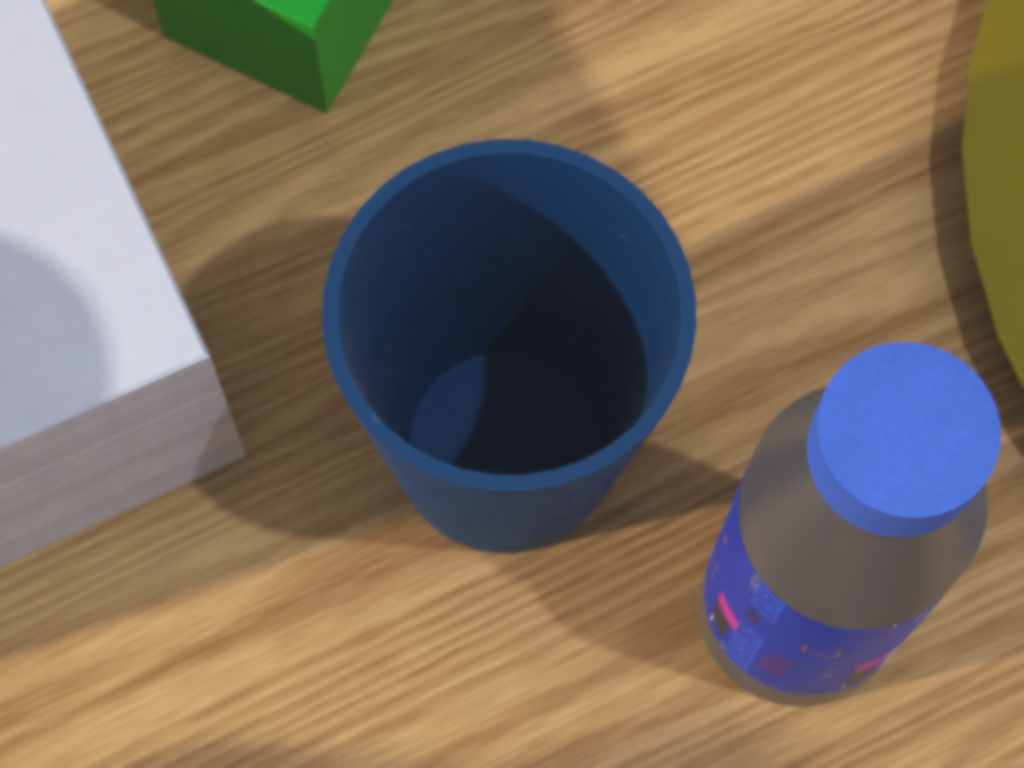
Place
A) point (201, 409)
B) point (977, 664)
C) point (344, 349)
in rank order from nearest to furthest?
point (344, 349), point (201, 409), point (977, 664)

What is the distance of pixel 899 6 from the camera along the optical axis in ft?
1.768

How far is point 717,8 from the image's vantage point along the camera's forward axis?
53.8 cm

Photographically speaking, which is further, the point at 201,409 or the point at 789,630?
the point at 201,409

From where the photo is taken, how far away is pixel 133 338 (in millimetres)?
434

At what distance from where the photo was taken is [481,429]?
50.0 centimetres

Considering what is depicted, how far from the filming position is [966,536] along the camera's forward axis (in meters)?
0.388

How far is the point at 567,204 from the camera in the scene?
1.441 ft

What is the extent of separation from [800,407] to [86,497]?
16.5 cm

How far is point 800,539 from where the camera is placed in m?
0.387

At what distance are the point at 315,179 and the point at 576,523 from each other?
0.107 meters

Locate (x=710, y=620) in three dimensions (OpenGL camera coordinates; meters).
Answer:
(0.042, -0.051, -0.473)

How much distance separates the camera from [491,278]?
1.549ft

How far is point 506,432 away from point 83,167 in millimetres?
114

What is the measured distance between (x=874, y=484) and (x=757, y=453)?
1.79 inches

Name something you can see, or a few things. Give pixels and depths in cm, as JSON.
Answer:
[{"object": "bottle", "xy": [850, 524], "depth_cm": 37.5}]

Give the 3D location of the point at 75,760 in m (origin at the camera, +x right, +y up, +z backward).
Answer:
(-0.094, -0.081, -0.480)

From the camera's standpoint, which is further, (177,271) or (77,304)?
(177,271)
